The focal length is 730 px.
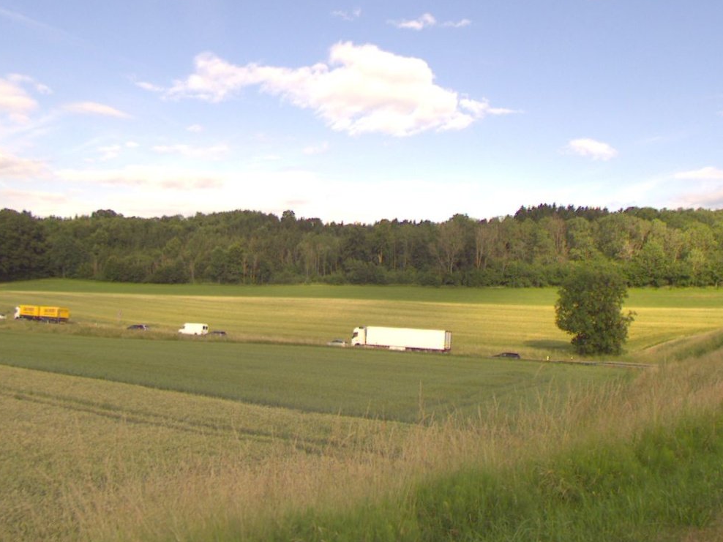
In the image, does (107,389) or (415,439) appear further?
(107,389)

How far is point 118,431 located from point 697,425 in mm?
26266

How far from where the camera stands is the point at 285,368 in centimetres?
6968

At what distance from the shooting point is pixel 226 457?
2662 centimetres

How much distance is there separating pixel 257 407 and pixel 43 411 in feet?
38.6

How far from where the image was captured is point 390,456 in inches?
1163

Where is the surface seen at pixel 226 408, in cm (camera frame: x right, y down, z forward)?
(-750, 733, 3940)

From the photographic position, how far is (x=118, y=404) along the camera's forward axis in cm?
3847

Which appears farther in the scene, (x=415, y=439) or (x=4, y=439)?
(x=415, y=439)

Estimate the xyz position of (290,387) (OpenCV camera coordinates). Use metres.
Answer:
(-4.99, 7.72, 49.52)

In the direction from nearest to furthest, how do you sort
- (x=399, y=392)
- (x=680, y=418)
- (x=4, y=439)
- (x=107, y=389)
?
(x=680, y=418) → (x=4, y=439) → (x=107, y=389) → (x=399, y=392)

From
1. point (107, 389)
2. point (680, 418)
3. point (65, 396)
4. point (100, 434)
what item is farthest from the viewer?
point (107, 389)

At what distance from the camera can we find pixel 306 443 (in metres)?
30.2

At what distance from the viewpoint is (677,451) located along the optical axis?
865cm

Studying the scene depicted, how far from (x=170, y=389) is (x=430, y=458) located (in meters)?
24.7

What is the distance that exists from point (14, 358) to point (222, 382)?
2207 centimetres

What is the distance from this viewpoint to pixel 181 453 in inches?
1045

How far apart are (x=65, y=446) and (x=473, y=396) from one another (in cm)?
3071

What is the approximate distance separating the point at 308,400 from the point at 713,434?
3564cm

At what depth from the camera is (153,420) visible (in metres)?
34.6

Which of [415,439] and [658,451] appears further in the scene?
[415,439]

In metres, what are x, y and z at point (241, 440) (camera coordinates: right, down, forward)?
(-5.06, 6.84, 29.80)

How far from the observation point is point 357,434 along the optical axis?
109 ft
